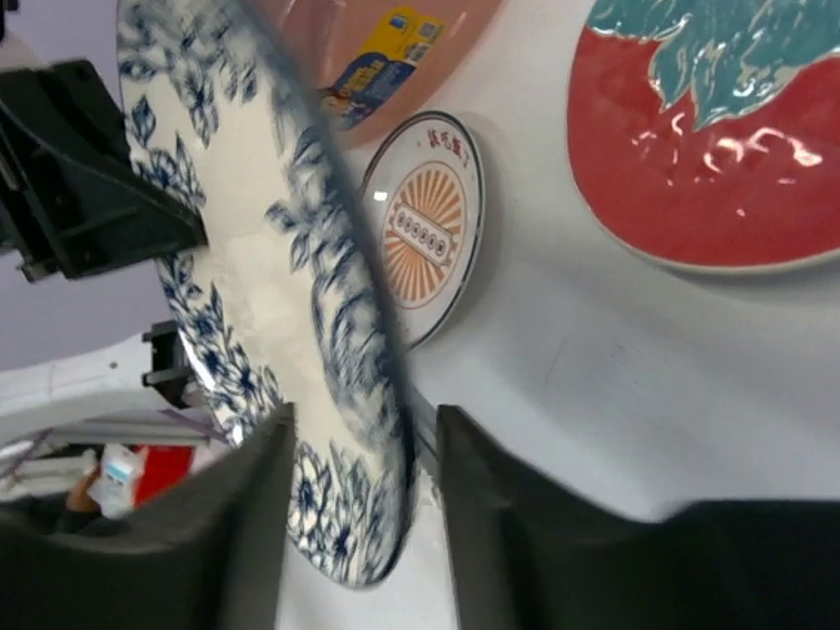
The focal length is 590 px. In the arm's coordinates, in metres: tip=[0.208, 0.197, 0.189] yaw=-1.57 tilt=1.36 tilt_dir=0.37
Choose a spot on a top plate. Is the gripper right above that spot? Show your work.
Top plate: at (707, 77)
Where the gripper would land: (766, 449)
Gap right in the picture ≈ 0.015 m, after correcting for the viewing angle (in raw pixels, the point is left of the landing spot)
Gap up in the picture ≈ 0.174 m
Picture right, in the arm's axes = (cos(yaw), sin(yaw)) = (cos(-1.57), sin(-1.57)) = (0.001, -1.000)
Picture up, in the arm's axes = (-sin(yaw), cos(yaw)) = (1.000, 0.001)
Move = gap right × picture right + gap up × picture up = 0.015 × (0.001, -1.000) + 0.174 × (1.000, 0.001) = (0.174, -0.015) m
New position = tip + move = (0.208, 0.197) + (0.174, -0.015) = (0.382, 0.182) m
Length of the move = √(0.174² + (-0.015)²) = 0.175 m
Lined up (within 0.02 m)? 0.175 ≥ 0.02, so no
